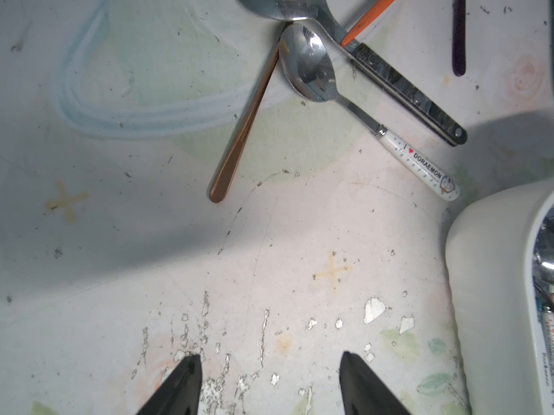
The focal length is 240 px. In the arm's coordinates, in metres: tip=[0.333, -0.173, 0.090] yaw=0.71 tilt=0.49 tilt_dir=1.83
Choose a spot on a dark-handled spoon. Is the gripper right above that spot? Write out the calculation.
Dark-handled spoon: at (407, 90)
Where the gripper would land: (248, 288)
Gap right in the image ≈ 0.117 m
Gap up in the image ≈ 0.137 m
Image right, in the arm's axes = (cos(yaw), sin(yaw)) = (cos(0.71), sin(0.71)) = (0.758, 0.652)
Image up, in the arm's axes = (-sin(yaw), cos(yaw)) = (-0.652, 0.758)
Move = gap right · image right + gap up · image up = 0.117 · (0.758, 0.652) + 0.137 · (-0.652, 0.758) = (-0.001, 0.180) m
Target = tip + move = (0.333, -0.173) + (-0.001, 0.180) = (0.332, 0.007) m
Distance to move = √((-0.001)² + 0.180²) = 0.180 m
Lined up (within 0.02 m)? 0.180 ≥ 0.02, so no
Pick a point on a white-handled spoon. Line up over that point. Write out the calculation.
White-handled spoon: at (309, 64)
Where the gripper would land: (248, 288)
Gap right in the image ≈ 0.041 m
Gap up in the image ≈ 0.147 m
Image right, in the arm's axes = (cos(yaw), sin(yaw)) = (cos(0.71), sin(0.71)) = (0.758, 0.652)
Image up, in the arm's axes = (-sin(yaw), cos(yaw)) = (-0.652, 0.758)
Move = gap right · image right + gap up · image up = 0.041 · (0.758, 0.652) + 0.147 · (-0.652, 0.758) = (-0.065, 0.138) m
Target = tip + move = (0.333, -0.173) + (-0.065, 0.138) = (0.268, -0.035) m
Distance to move = √((-0.065)² + 0.138²) = 0.153 m
Already lined up (within 0.02 m)? 0.153 ≥ 0.02, so no
